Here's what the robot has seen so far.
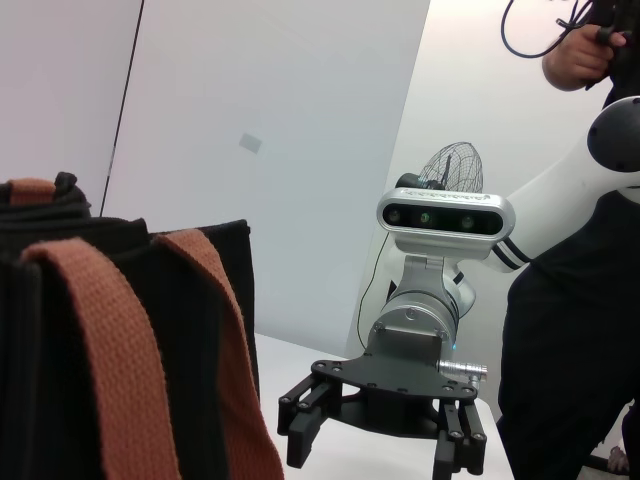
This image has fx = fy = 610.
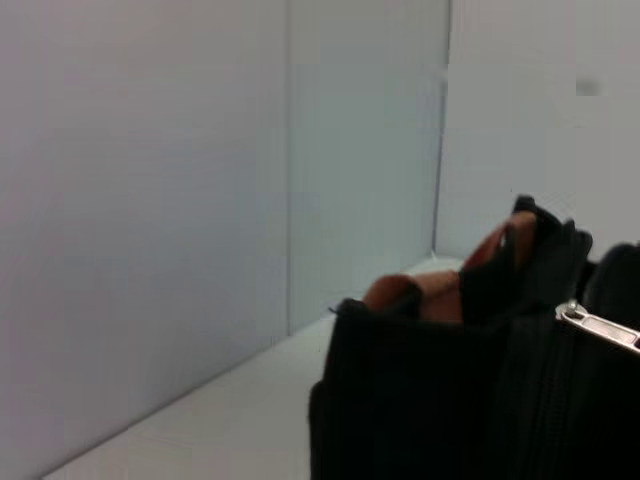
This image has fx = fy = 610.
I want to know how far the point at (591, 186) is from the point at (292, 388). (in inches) About 20.2 inches, straight-line.
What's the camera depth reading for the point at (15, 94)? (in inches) The point at (15, 94) sits about 16.1 inches away.
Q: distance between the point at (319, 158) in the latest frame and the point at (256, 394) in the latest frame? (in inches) My estimate is 10.6 inches.
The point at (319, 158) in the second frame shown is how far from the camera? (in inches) Somewhere near 27.1 inches.
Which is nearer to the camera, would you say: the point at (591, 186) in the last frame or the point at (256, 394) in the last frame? The point at (256, 394) in the last frame sits closer.
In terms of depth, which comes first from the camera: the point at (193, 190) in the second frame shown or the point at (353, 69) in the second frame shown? It looks like the point at (193, 190) in the second frame shown is nearer.
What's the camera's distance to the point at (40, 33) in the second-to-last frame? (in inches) 27.1 inches, roughly.
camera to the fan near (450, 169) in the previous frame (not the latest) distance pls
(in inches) Roughly 90.6 inches from the viewpoint.
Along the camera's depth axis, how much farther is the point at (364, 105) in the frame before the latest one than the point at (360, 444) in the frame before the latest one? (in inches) Approximately 9.8 inches.
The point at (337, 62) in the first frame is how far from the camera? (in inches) About 33.1 inches.
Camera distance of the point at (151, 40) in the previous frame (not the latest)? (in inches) Roughly 33.4 inches.
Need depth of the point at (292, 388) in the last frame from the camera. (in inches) Estimated at 23.9 inches.
